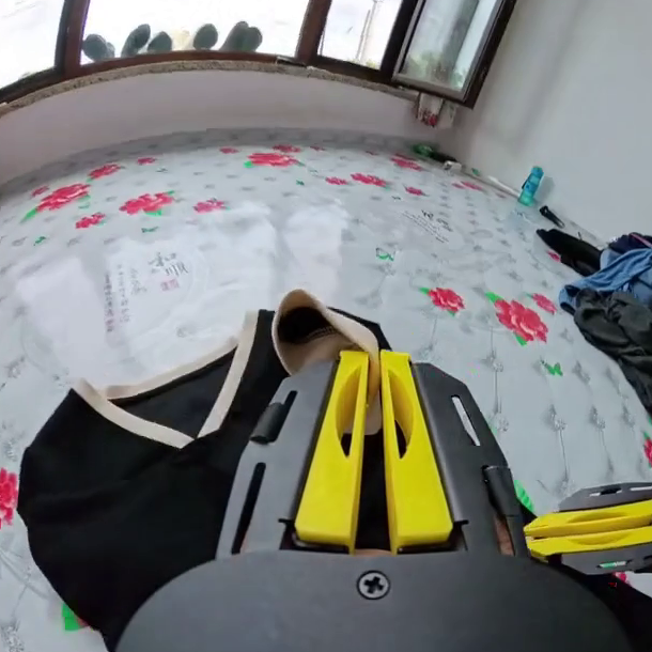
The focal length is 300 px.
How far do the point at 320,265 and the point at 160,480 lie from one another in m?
0.42

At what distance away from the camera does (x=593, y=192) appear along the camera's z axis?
1014 millimetres

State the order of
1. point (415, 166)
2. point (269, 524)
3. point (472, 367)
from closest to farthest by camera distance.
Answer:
1. point (269, 524)
2. point (472, 367)
3. point (415, 166)

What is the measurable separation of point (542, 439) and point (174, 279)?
60.2cm

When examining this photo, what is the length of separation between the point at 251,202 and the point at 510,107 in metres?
1.58

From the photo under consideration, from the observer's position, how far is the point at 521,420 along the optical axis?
1.086 feet

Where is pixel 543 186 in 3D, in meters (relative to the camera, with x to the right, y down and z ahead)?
(1.132, -0.798, 1.251)

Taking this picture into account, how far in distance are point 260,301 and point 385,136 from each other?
155.5 cm

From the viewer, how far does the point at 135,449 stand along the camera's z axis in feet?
0.82

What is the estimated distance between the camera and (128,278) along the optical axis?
0.46m

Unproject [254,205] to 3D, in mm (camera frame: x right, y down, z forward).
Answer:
(-180, -292, 706)

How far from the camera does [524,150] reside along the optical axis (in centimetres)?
125.6

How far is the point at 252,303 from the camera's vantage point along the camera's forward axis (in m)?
0.45

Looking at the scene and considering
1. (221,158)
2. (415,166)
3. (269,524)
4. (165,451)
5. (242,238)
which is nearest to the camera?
(269,524)

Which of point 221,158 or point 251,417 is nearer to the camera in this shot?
point 251,417

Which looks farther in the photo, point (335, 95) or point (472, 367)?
point (335, 95)

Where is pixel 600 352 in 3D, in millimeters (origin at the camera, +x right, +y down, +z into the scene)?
(587, 45, 468)

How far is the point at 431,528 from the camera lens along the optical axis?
55mm

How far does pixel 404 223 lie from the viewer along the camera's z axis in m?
0.75

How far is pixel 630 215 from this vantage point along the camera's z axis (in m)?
0.88

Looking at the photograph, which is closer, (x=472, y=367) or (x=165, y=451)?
(x=165, y=451)

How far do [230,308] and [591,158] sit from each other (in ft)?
5.60

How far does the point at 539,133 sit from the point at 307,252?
156.3cm
